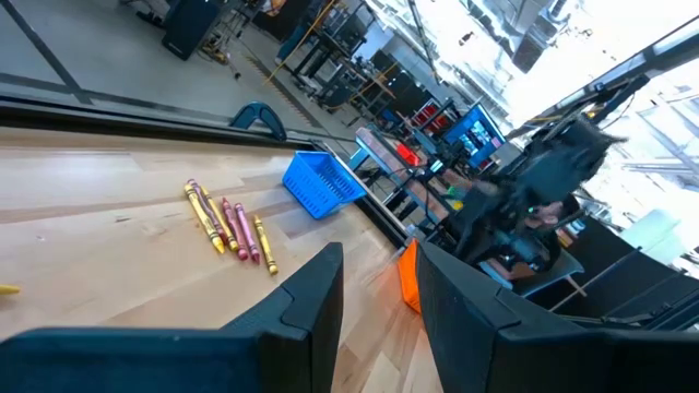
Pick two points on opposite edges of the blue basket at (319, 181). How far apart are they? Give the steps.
Real size ≈ 10.7 cm
Opposite edges: (293, 157), (342, 206)
Size in pixels = √((342 − 293)² + (206 − 157)²) = 69 px
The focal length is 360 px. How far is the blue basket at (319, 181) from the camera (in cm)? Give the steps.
Depth = focal length × real size / size in pixels = 360 × 10.7 / 69 = 55.8 cm
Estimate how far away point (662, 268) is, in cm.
322.2
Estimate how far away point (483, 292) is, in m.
0.071
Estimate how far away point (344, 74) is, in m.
4.579
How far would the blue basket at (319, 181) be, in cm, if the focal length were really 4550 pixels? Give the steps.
Depth = focal length × real size / size in pixels = 4550 × 10.7 / 69 = 705.6 cm
